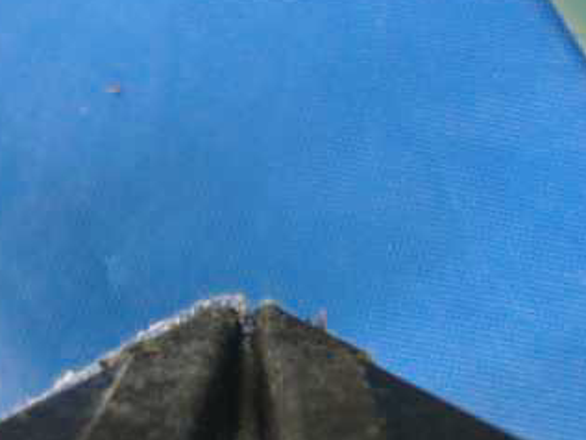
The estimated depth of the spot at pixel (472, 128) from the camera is 11.7 in.
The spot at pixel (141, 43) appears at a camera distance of 11.8 in.
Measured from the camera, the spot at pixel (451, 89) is 11.8 in away.
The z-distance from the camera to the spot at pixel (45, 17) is 11.8 in.
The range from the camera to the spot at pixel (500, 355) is 11.0 in.
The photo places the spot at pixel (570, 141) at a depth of 11.7 in.
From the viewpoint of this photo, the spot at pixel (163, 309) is 10.9 in away.
